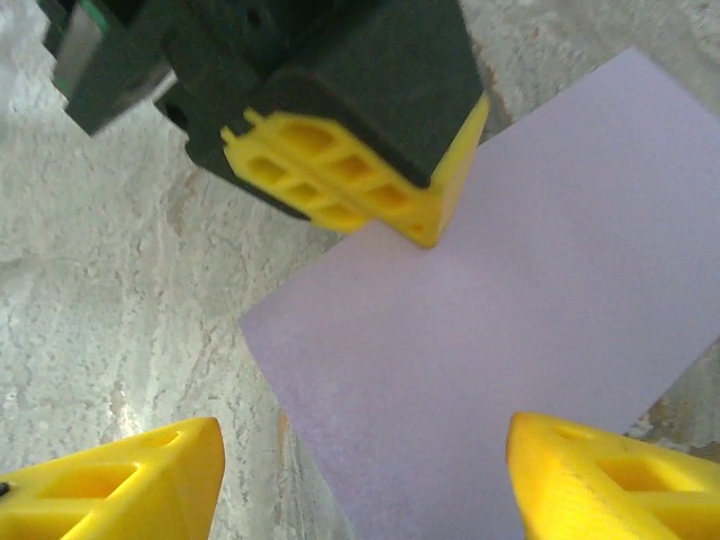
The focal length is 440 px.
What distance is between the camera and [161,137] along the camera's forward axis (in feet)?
0.634

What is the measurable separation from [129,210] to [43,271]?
0.127 ft

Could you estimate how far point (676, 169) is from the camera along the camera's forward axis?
153mm

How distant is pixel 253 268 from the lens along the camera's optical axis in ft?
0.538

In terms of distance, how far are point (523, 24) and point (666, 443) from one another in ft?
0.635

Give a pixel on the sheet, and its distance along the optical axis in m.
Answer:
(495, 293), 0.129 m

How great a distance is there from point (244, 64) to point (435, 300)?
0.254 feet

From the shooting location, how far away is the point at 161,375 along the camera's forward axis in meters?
0.148

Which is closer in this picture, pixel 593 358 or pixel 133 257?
pixel 593 358

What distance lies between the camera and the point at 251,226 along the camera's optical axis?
0.563 ft

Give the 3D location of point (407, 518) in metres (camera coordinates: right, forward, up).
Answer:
(0.011, 0.100, -0.057)

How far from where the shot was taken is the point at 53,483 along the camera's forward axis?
2.59 inches

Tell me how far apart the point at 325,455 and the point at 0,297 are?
5.71 inches

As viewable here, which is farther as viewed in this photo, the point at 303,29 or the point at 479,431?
the point at 479,431

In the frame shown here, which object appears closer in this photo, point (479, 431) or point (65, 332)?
point (479, 431)

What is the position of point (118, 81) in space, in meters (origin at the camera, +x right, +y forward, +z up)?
(-0.050, 0.090, 0.039)

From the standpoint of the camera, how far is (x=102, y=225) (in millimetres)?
175

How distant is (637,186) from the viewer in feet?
0.488
